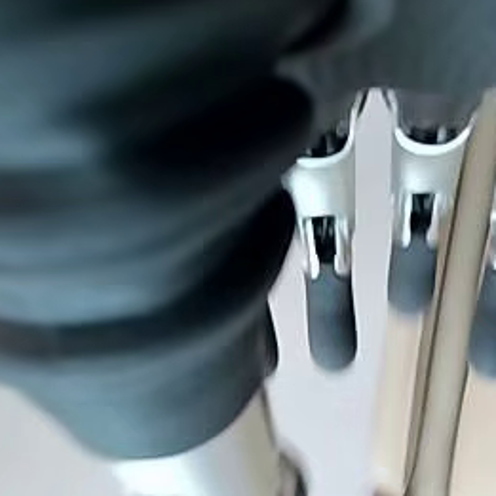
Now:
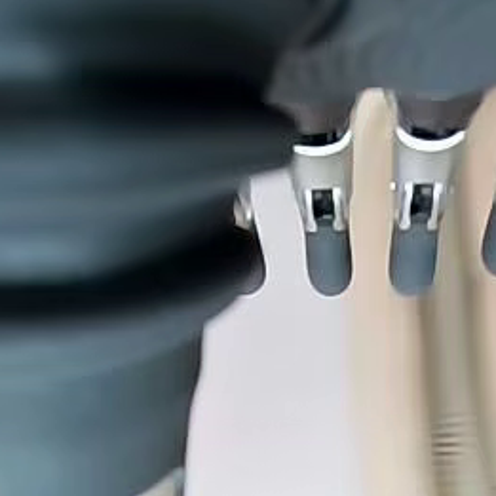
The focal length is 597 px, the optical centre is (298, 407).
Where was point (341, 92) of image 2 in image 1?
on the gripper
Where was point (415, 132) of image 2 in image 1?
on the gripper
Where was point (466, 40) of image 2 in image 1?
on the gripper
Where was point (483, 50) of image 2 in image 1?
on the gripper
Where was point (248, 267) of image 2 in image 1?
on the gripper
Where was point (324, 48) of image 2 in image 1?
on the gripper
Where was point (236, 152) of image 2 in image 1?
on the gripper
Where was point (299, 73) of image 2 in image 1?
on the gripper
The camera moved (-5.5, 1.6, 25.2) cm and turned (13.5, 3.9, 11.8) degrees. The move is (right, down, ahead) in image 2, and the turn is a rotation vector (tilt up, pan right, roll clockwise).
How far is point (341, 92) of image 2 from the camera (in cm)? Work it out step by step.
Same point in image 1: it moves with the camera, so can't triangulate
Depth ≈ 7.8 cm
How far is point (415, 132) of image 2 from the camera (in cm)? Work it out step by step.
Same point in image 1: it moves with the camera, so can't triangulate
Depth ≈ 13.3 cm
